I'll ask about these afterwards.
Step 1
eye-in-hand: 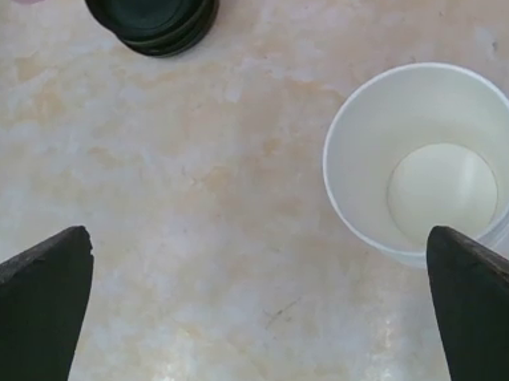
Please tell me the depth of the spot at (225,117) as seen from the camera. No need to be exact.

44cm.

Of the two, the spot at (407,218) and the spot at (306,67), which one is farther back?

The spot at (306,67).

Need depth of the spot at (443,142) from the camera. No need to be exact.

34cm.

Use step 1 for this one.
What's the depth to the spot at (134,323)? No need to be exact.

44cm.

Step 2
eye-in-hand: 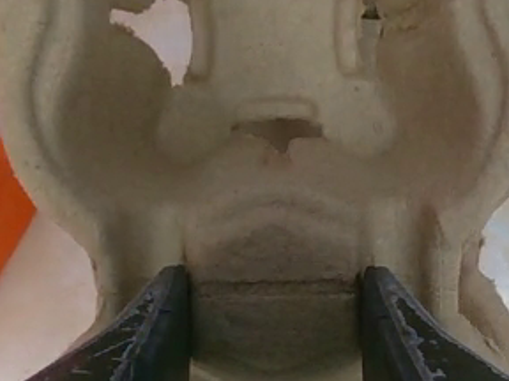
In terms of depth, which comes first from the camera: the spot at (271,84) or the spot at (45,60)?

The spot at (45,60).

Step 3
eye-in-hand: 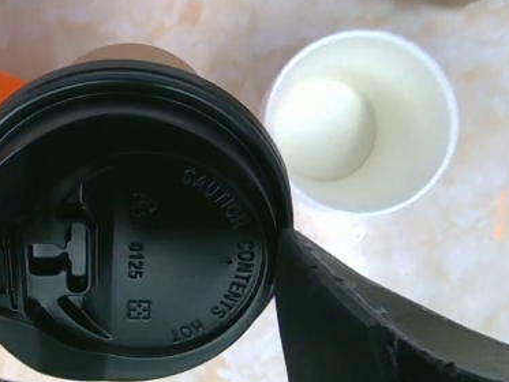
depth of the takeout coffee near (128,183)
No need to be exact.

13cm.

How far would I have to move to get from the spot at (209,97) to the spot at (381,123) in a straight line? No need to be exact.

25cm.

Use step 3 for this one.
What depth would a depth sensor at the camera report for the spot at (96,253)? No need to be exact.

13cm.

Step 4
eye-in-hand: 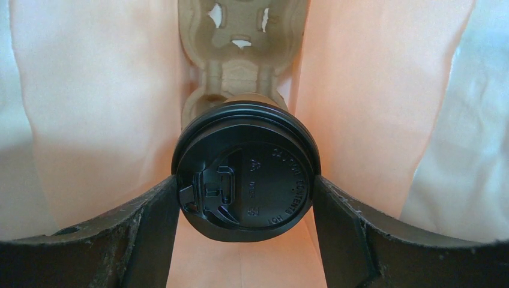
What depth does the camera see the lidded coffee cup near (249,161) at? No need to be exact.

13cm.

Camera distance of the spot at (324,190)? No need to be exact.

12cm.

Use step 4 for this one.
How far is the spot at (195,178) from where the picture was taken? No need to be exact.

13cm.

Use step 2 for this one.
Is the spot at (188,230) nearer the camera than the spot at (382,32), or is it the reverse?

The spot at (188,230).

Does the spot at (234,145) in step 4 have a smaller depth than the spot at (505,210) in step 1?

Yes.

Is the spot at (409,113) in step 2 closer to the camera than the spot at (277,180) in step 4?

No.

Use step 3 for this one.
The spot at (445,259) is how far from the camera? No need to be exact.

42cm.

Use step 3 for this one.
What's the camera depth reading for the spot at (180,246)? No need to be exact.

14cm.

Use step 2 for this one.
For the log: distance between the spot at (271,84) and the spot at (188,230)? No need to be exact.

5cm.

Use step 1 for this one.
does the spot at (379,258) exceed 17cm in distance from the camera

Yes.

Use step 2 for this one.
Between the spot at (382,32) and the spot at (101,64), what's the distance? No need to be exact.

7cm.

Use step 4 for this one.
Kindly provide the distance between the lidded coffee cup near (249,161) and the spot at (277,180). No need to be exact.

2cm.

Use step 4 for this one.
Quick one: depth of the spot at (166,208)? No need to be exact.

12cm.

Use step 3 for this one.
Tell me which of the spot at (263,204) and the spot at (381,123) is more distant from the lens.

The spot at (381,123).

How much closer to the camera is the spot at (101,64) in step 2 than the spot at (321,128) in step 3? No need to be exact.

22cm.

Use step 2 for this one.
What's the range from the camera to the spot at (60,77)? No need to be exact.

15cm.

